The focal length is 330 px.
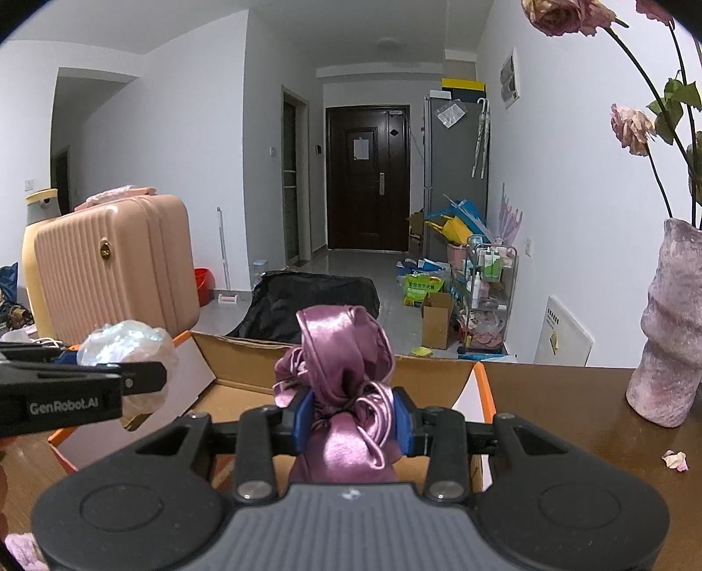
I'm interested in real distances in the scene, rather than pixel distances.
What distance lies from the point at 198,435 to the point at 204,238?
117.36 inches

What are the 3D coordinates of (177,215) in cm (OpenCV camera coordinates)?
(-25.4, -14.7, 40.8)

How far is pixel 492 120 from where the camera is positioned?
2.104 metres

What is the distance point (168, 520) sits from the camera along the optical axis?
0.042 metres

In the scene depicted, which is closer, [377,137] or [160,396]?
[160,396]

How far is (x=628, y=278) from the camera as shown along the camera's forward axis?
0.620 m

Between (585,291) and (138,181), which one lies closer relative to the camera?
(585,291)

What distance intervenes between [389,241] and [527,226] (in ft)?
10.567

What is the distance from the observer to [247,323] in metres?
1.176

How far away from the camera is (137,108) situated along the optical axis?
2240 millimetres

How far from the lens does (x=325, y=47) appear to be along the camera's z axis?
284.3 cm

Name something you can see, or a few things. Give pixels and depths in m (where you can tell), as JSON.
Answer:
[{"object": "petal", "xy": [676, 460]}, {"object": "bunched purple satin cloth", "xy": [347, 378], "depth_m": 0.132}, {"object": "mauve vase", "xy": [671, 325]}, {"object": "box", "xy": [246, 356], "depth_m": 0.352}]

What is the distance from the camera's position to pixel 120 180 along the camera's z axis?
8.422 ft

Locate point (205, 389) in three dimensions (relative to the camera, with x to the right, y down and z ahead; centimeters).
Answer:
(-17.8, 8.7, 36.4)

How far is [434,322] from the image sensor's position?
6.435 feet

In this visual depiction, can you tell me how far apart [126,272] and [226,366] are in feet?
0.586

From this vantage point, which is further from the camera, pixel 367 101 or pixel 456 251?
pixel 367 101

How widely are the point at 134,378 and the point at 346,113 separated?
15.755 ft
